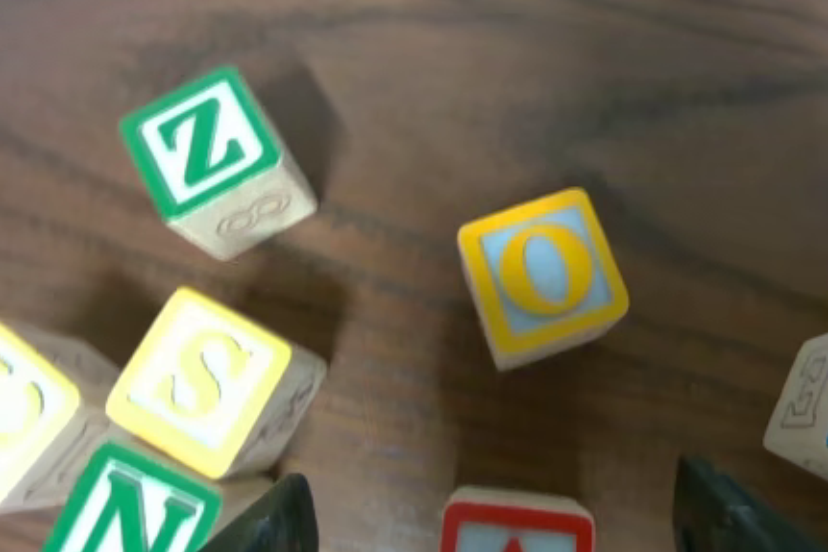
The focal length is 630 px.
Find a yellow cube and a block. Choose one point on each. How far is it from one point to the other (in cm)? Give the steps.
Yellow cube: at (218, 385), depth ≈ 12.7 cm
Block: at (546, 285), depth ≈ 13.0 cm
Gap in the image plane ≈ 7.0 cm
Depth gap = 13.0 - 12.7 = 0.3 cm
Distance = √(gap in the image plane² + depth gap²) = √(7.0² + 0.3²) = 7.0 cm
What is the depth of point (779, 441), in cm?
14.3
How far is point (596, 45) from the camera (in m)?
0.177
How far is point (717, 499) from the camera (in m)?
0.080
